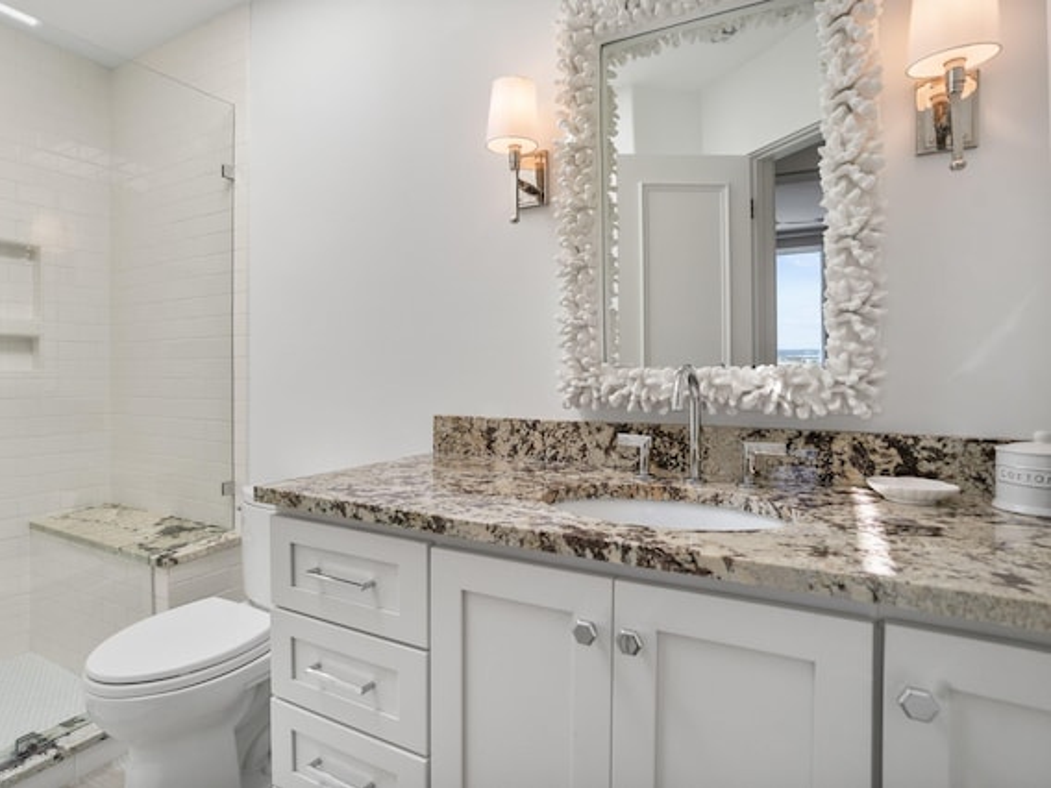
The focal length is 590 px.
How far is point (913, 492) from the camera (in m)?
0.988
